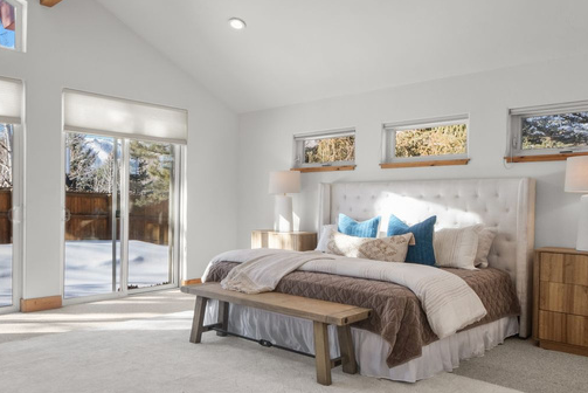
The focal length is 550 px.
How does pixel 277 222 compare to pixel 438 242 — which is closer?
pixel 438 242

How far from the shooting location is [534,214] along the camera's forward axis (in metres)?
4.95

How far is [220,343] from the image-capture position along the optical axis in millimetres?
4077

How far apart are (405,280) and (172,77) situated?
12.9 ft

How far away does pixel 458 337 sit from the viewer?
12.8 feet

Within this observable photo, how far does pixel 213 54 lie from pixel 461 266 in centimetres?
335

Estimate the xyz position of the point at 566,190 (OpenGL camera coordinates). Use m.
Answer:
(1.93, 0.03, -4.40)

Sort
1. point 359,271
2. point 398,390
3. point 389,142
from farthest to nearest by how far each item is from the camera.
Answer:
point 389,142
point 359,271
point 398,390

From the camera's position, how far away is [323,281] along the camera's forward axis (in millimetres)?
3773

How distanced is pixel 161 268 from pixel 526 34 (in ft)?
14.1

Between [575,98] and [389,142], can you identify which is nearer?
[575,98]

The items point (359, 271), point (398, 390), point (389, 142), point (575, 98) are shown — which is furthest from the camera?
point (389, 142)

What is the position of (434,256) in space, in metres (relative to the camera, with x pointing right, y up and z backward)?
(1.13, -0.52, -4.84)

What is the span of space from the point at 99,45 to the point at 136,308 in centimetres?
276

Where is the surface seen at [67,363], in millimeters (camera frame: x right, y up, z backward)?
(-1483, -1092, -3334)

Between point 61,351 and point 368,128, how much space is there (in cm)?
382

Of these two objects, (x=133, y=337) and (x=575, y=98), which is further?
(x=575, y=98)

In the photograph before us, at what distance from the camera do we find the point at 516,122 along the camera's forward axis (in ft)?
17.1

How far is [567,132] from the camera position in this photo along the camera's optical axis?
4939mm

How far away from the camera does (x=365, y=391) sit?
318 centimetres

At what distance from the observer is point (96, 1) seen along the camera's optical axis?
18.2 feet

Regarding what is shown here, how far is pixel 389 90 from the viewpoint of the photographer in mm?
5851

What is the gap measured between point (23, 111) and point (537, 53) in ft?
14.7
